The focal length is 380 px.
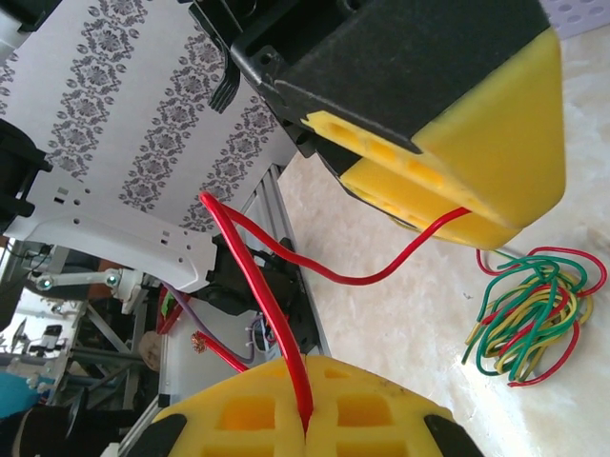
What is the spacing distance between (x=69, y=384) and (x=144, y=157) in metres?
3.27

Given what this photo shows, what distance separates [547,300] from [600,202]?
83mm

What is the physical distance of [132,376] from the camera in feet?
10.96

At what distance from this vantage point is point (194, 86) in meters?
0.64

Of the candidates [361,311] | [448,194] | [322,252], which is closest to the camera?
[448,194]

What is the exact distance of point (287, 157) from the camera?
76.3cm

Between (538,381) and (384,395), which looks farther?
(538,381)

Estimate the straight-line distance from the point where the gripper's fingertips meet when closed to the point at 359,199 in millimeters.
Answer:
83

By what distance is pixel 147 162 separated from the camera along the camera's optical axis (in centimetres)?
70.5

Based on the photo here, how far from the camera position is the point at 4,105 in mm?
588

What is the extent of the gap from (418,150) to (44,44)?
0.68 meters

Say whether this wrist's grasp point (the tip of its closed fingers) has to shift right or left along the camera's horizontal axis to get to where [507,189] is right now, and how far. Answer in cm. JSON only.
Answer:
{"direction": "right", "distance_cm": 4.4}

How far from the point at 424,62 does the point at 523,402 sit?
271mm

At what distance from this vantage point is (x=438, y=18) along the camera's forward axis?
7.6 cm

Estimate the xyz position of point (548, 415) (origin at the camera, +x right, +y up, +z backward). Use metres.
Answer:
(0.160, -0.121, -0.244)

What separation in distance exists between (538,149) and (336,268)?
407mm

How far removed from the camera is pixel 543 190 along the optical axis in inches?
3.32

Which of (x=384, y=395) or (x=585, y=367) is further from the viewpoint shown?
(x=585, y=367)

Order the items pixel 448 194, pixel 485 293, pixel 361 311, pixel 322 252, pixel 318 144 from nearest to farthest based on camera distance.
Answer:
1. pixel 448 194
2. pixel 318 144
3. pixel 485 293
4. pixel 361 311
5. pixel 322 252

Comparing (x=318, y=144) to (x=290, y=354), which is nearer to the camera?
(x=290, y=354)

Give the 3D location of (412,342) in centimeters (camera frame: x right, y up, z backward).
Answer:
(10.0, -10.3, -35.1)

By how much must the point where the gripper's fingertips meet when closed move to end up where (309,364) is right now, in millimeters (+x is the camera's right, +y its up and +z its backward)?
(0, 6, 10)

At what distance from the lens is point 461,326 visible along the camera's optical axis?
12.41 inches

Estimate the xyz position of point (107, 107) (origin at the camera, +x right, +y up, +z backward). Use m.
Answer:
(-0.333, 0.211, -0.626)

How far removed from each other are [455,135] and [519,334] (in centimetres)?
21.8

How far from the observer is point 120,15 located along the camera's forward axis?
1.800 ft

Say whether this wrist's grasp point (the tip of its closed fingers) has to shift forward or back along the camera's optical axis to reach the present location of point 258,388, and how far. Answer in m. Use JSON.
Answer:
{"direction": "back", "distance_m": 0.020}
